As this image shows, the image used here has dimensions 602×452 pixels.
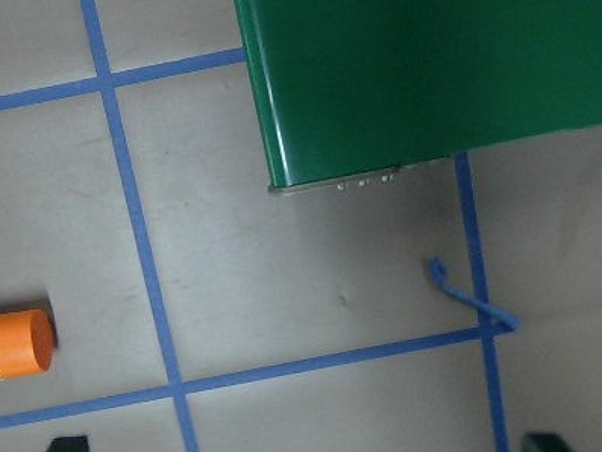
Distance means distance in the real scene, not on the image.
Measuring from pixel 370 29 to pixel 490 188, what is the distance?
16.6cm

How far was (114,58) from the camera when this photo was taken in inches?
18.83

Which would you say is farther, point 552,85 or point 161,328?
point 161,328

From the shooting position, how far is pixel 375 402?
0.554m

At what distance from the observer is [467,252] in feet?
1.744

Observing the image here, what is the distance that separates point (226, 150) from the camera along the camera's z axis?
0.499 metres

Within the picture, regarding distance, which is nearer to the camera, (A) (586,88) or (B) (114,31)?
(A) (586,88)

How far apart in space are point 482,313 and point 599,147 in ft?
0.482

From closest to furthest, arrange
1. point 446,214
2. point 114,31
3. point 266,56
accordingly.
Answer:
point 266,56 < point 114,31 < point 446,214

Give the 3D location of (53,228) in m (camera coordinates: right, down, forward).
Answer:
(-0.180, 0.002, 0.503)

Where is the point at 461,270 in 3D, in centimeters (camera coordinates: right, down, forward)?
(11.9, 3.3, 53.4)

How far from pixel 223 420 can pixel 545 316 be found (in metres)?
0.257

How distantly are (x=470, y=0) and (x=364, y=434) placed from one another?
0.331 metres

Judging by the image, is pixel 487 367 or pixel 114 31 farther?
pixel 487 367

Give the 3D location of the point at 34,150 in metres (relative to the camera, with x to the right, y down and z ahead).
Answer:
(-0.190, -0.053, 0.489)

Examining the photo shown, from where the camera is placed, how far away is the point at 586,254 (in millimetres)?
539

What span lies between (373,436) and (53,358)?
0.253 metres

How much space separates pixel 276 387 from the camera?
0.545 metres

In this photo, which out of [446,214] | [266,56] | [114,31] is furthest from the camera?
[446,214]

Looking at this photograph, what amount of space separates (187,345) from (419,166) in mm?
218

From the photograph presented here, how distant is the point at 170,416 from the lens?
0.544 metres

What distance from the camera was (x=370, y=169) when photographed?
1.444 ft

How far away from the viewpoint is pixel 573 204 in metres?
0.529
